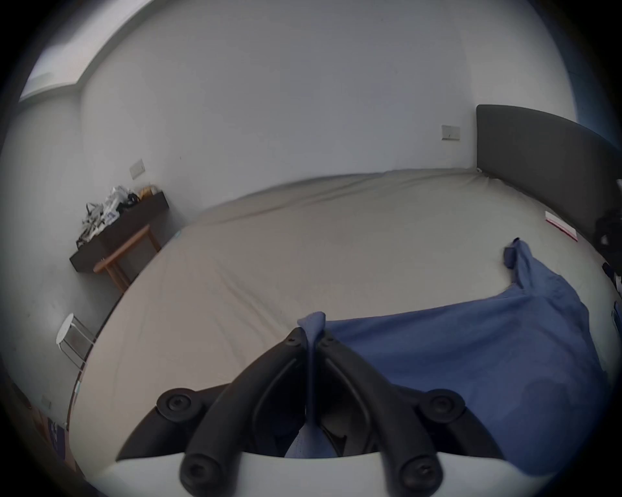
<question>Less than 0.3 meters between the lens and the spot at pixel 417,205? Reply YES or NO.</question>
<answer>NO</answer>
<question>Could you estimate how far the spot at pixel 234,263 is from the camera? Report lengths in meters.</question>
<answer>0.487 meters</answer>
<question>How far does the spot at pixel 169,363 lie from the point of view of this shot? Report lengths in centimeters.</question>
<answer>24.3 centimeters</answer>
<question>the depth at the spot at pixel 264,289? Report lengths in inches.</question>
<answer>15.1 inches</answer>
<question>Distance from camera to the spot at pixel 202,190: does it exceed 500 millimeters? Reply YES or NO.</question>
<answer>YES</answer>
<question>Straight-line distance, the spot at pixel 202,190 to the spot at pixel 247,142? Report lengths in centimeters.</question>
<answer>42.7 centimeters</answer>
